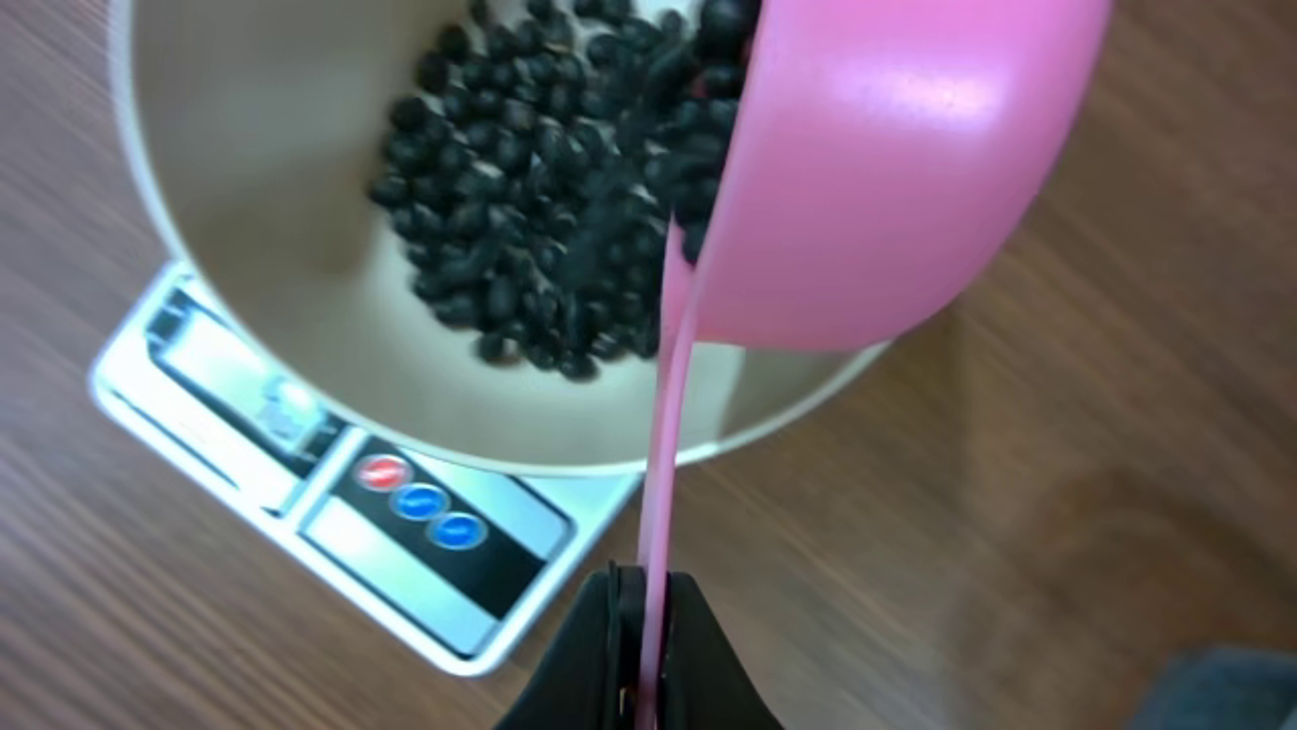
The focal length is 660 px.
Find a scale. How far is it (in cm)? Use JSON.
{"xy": [448, 544], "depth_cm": 19.9}
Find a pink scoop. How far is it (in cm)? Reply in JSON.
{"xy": [912, 98], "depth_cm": 6.3}
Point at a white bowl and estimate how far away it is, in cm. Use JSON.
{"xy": [258, 82], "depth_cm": 14.8}
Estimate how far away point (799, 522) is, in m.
0.23
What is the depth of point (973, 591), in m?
0.23
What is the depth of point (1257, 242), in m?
0.25
